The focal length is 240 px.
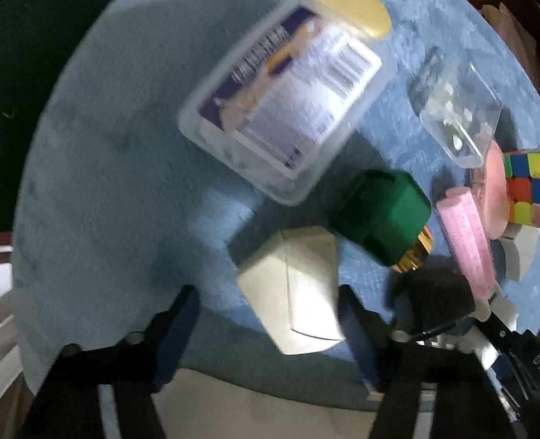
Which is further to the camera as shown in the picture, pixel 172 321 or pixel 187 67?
pixel 187 67

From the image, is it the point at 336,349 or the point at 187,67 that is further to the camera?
the point at 336,349

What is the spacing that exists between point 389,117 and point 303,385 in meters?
0.194

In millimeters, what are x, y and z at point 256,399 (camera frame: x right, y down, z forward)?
(-10, 137, 148)

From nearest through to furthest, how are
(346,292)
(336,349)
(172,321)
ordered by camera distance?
(172,321) → (346,292) → (336,349)

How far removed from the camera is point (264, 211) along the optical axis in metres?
0.131

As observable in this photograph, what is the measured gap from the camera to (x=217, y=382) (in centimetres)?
14.5

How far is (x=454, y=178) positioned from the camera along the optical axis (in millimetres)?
137

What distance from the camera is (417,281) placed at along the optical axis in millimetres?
135

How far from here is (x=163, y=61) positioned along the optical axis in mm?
115

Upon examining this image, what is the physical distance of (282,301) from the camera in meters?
0.107

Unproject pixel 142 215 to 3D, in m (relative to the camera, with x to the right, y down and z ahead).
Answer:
(-0.073, -0.003, 0.127)

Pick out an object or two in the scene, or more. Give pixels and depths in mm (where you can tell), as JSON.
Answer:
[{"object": "clear labelled box", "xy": [288, 101]}, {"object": "cream faceted box", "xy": [296, 290], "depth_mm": 105}]

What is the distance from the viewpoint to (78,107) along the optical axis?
0.371 feet

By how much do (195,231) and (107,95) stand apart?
0.354 ft

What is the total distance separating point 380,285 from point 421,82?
14.5 cm

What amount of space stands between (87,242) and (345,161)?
0.169m

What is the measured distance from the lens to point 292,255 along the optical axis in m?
0.103
